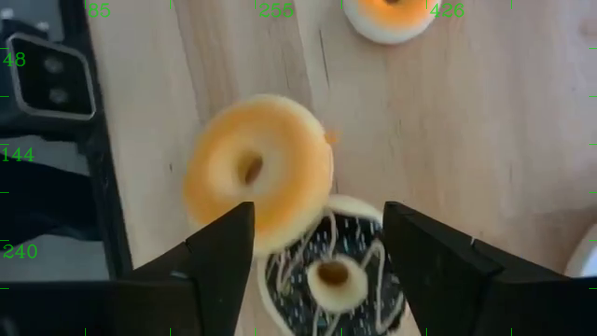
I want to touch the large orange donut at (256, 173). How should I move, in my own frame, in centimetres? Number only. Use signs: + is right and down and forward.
(-3.0, -0.2, 3.9)
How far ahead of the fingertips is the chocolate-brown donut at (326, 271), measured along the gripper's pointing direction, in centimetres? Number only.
3.4
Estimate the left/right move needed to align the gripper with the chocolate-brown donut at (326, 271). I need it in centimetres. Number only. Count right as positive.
0.5
